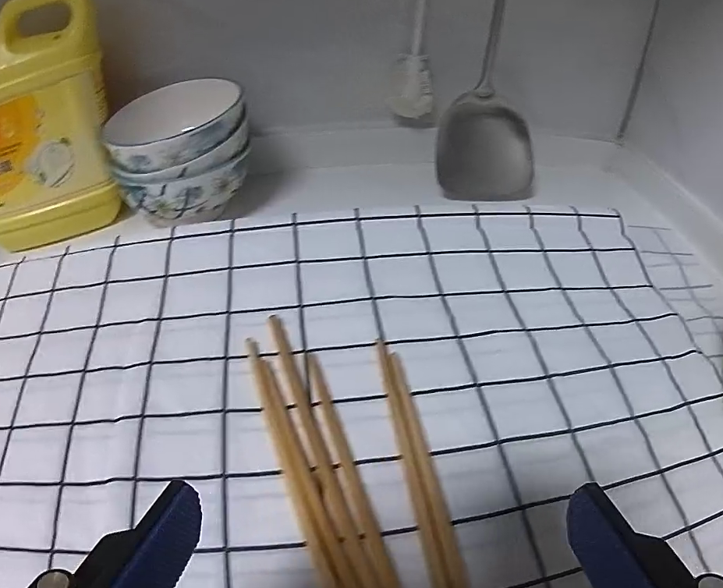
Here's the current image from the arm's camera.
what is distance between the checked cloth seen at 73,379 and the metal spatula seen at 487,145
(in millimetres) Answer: 362 mm
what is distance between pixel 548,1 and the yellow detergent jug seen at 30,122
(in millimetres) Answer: 479 mm
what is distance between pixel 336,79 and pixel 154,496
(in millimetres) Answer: 380 mm
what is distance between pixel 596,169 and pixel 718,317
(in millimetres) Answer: 261 mm
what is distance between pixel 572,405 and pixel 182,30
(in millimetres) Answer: 425 mm
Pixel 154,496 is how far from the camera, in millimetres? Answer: 204 mm
